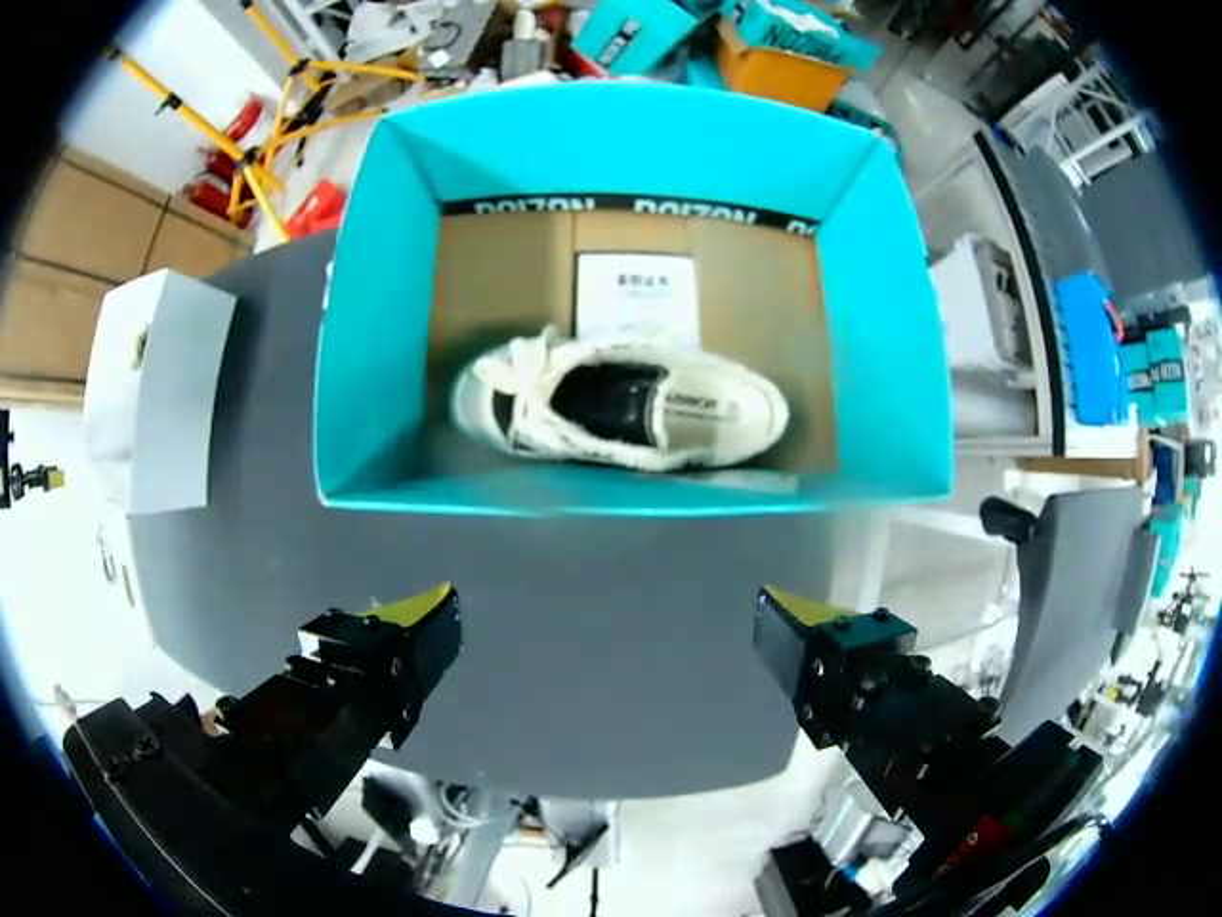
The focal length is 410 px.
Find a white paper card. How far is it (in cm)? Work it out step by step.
Location: (631, 295)
Edges: (577, 297), (698, 302)
Size in the image = √((698 - 577)² + (302 - 297)²) = 121 px
Actual size ≈ 10.9 cm
Depth = focal length · actual size / size in the image = 410 · 10.9 / 121 = 36.9 cm
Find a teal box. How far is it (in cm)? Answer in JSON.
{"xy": [430, 157], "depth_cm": 24.6}
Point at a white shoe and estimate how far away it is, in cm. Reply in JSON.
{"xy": [642, 405], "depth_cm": 26.0}
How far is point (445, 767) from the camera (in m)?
0.350
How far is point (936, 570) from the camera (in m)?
0.358
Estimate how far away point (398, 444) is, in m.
0.291
